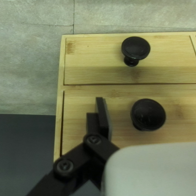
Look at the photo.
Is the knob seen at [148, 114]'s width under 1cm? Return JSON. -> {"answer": false}
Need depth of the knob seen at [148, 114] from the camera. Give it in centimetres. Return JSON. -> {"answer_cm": 18}
